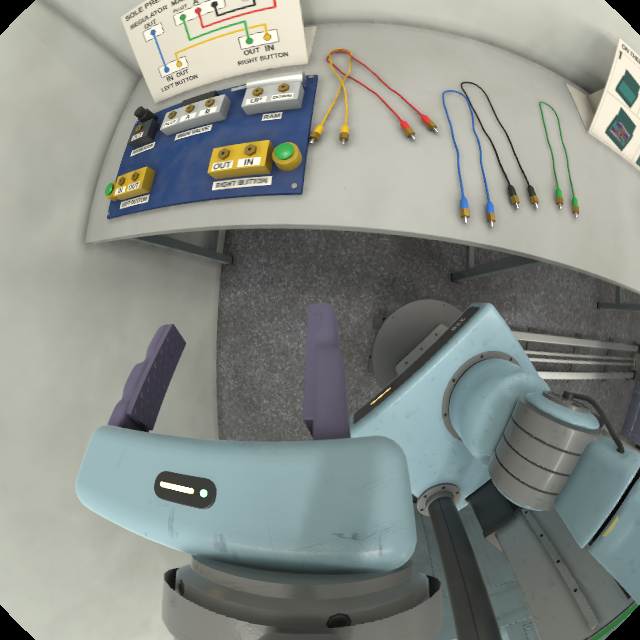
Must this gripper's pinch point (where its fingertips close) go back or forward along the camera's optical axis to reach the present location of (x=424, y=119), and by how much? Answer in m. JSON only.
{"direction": "forward", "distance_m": 0.205}

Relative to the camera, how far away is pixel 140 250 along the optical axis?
2.337 ft

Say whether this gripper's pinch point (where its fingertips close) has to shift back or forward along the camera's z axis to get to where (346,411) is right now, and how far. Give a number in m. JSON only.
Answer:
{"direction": "back", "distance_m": 0.045}

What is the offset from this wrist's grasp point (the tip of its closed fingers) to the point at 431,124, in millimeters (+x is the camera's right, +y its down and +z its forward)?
(193, -329, 201)

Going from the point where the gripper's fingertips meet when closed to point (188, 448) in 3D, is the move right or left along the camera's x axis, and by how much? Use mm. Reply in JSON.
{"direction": "left", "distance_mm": 30}

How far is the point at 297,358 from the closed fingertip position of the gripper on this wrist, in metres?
1.151

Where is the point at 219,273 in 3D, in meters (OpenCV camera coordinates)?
(-0.529, -0.245, 1.273)

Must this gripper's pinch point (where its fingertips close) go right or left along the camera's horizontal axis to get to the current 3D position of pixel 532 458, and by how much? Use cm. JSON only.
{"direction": "right", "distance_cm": 20.5}

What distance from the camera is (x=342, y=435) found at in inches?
2.63

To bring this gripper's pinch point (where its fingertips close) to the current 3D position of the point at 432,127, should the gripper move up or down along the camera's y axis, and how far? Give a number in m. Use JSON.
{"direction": "up", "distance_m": 0.325}

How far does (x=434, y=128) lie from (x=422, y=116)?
0.031 m

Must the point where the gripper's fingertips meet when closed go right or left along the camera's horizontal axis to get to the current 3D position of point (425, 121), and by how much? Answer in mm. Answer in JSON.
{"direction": "right", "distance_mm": 185}

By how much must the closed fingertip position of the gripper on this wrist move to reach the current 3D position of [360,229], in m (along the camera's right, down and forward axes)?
(0.067, -0.139, 0.261)

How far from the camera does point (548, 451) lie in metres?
0.148

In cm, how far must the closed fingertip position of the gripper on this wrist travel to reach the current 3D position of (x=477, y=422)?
29.5

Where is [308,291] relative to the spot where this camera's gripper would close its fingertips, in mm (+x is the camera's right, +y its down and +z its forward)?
(-50, -134, 1100)

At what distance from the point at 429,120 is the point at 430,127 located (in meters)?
0.014

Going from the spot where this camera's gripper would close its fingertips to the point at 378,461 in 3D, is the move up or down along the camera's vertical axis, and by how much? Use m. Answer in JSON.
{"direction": "down", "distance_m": 0.031}

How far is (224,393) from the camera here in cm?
133.1
